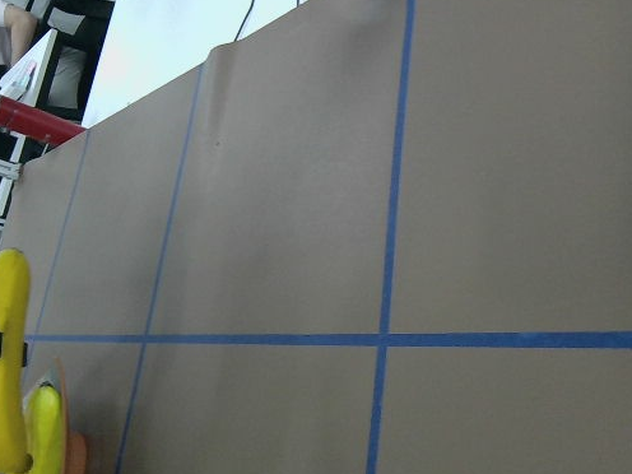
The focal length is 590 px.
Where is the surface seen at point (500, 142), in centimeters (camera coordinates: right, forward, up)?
(14.0, 43.7, 7.2)

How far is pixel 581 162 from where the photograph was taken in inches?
15.12

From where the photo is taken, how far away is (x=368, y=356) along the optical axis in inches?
18.94

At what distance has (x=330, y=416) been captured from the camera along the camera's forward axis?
1.624 ft

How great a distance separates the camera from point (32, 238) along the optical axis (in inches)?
48.39

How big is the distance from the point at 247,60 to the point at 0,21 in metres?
2.311

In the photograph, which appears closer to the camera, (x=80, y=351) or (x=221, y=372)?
(x=221, y=372)

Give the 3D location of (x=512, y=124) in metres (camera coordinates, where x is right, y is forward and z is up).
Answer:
(0.149, 0.434, 0.085)

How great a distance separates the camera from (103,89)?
1.488 metres

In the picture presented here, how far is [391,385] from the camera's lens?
45.6 centimetres

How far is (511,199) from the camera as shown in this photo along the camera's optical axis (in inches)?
16.44

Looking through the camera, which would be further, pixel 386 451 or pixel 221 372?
pixel 221 372

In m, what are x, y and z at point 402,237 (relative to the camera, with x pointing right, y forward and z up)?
(0.072, 0.487, -0.001)

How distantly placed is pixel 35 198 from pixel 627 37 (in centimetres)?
122.4

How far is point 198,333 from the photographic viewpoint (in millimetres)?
678

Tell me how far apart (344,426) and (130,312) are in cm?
43.3

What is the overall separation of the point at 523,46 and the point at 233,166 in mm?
385

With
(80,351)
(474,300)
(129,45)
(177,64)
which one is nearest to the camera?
(474,300)

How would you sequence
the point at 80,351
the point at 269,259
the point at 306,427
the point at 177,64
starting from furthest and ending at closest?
the point at 177,64, the point at 80,351, the point at 269,259, the point at 306,427

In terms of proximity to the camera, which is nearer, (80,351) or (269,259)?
(269,259)

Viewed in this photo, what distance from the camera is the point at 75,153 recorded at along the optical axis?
1176 mm

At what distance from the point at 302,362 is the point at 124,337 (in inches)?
14.51

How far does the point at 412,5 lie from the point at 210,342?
408mm
